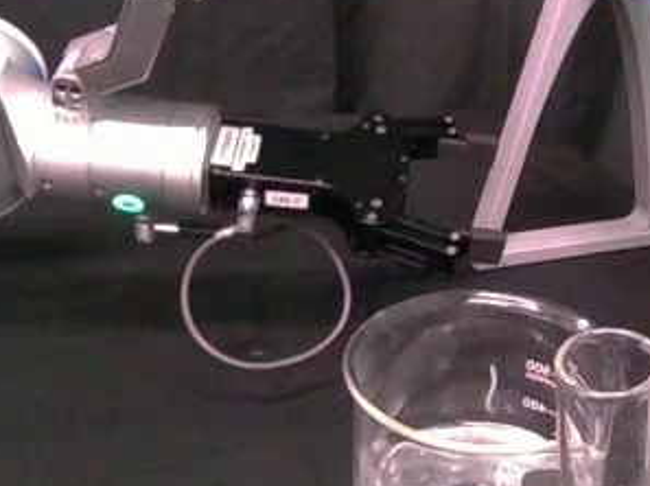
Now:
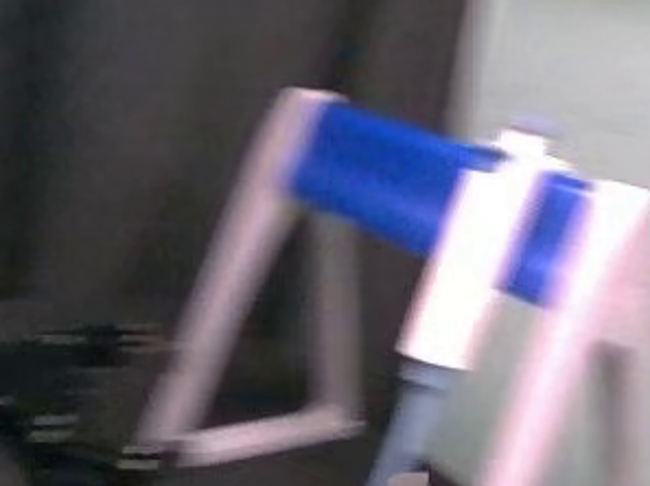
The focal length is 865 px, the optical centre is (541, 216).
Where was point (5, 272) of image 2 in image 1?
[344, 89]
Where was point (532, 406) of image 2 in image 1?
out of view
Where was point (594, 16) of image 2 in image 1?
out of view
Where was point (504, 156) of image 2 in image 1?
out of view
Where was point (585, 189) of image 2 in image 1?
out of view
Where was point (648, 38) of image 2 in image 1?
out of view
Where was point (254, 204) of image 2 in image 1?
out of view
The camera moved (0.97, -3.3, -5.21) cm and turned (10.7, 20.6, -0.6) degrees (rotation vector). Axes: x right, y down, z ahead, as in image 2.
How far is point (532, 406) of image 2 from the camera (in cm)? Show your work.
In image 1: out of view, so can't triangulate
Depth: about 42.2 cm
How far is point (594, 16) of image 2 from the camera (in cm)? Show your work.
In image 1: out of view, so can't triangulate
Depth: about 96.2 cm
